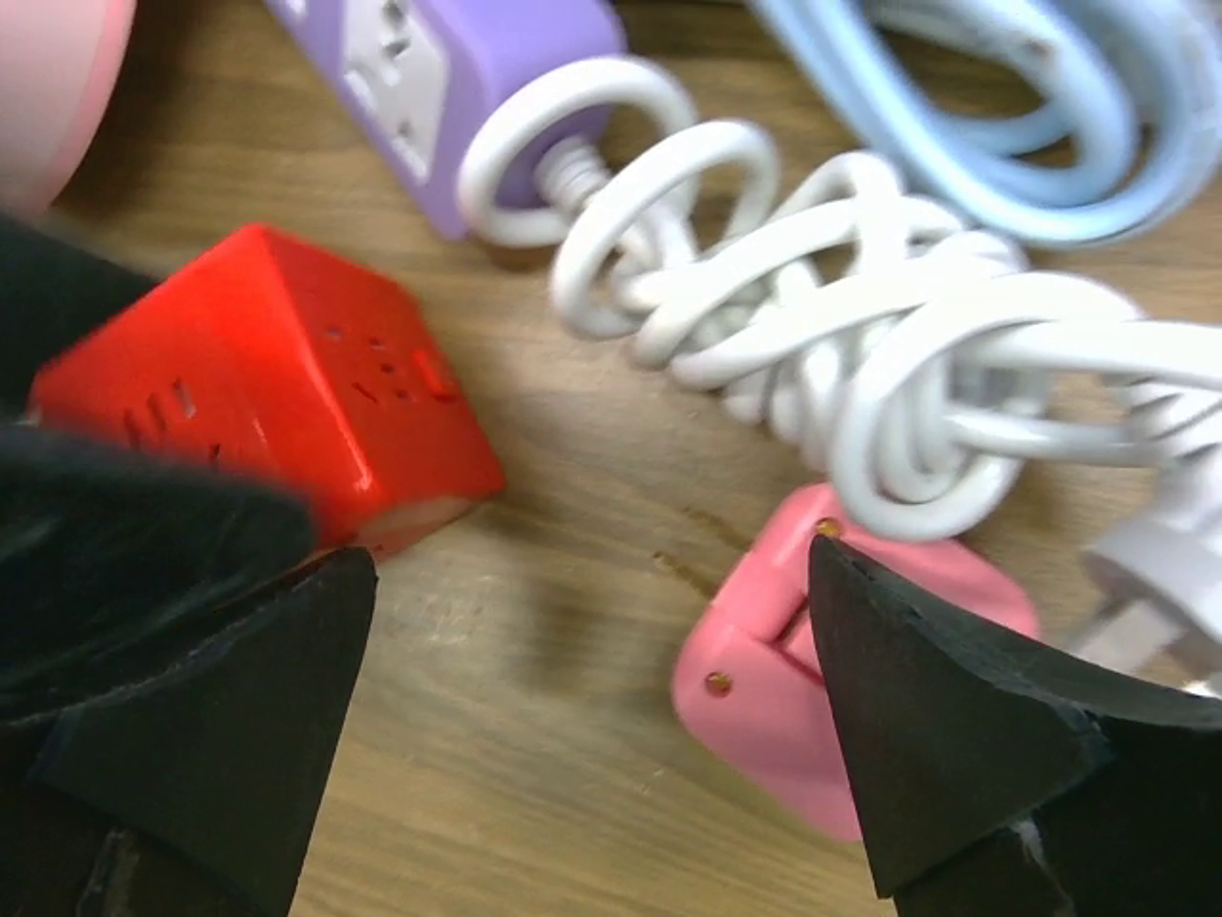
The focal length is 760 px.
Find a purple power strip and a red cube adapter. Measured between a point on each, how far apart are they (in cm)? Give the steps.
Purple power strip: at (422, 71), depth ≈ 14.2 cm
Red cube adapter: at (277, 363), depth ≈ 13.2 cm
Difference in the image plane ≈ 6.1 cm
Depth difference = 14.2 - 13.2 = 1.0 cm
Total distance = √(difference in the image plane² + depth difference²) = √(6.1² + 1.0²) = 6.2 cm
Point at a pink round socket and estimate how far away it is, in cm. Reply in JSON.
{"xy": [749, 696], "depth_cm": 15.8}
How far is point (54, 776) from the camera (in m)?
0.068
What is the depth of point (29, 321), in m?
0.158
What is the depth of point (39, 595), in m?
0.100
